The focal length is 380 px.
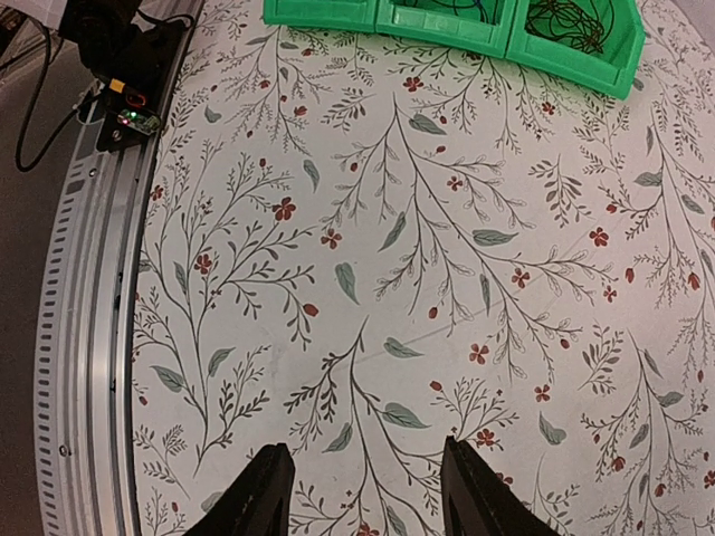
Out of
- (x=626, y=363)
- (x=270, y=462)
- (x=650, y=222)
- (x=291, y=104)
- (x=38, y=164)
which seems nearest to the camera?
(x=270, y=462)

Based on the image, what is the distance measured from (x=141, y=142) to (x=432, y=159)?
28.3 centimetres

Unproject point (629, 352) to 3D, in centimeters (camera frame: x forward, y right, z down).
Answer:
(22.9, 20.1, 6.4)

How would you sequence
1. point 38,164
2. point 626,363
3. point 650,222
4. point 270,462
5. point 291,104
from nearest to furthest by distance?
1. point 270,462
2. point 626,363
3. point 650,222
4. point 291,104
5. point 38,164

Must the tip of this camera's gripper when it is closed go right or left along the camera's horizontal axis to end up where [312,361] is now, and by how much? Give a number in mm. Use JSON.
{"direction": "left", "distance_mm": 33}

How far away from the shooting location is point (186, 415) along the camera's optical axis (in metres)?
0.248

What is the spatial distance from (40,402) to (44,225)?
0.623 feet

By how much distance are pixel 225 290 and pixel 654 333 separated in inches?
13.13

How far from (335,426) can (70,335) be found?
0.835 ft

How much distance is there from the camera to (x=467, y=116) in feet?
0.984

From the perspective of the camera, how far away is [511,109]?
0.980ft

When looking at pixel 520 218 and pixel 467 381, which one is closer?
pixel 467 381

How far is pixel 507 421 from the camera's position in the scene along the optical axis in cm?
22.8

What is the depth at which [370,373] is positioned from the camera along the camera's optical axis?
247mm

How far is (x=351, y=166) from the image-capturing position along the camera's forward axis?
295 mm

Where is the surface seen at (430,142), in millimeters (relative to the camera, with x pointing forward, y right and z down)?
(295, 58, -100)

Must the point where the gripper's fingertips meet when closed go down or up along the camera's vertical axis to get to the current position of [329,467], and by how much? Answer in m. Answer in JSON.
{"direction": "down", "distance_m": 0.083}

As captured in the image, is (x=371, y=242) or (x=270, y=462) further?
(x=371, y=242)

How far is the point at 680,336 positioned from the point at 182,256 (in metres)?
0.411

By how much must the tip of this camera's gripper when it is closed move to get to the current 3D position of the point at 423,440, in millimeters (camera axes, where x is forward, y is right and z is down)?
(137, 41, 62)

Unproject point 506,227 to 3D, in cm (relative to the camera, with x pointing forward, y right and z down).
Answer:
(26.8, 11.0, -2.9)

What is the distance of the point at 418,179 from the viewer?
28.6 cm

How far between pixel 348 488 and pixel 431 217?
201mm

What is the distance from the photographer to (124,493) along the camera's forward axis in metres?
0.232

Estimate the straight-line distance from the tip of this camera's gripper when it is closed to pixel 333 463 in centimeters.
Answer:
16.0

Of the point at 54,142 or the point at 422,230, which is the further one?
the point at 54,142

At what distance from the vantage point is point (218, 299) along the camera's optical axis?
10.73 inches
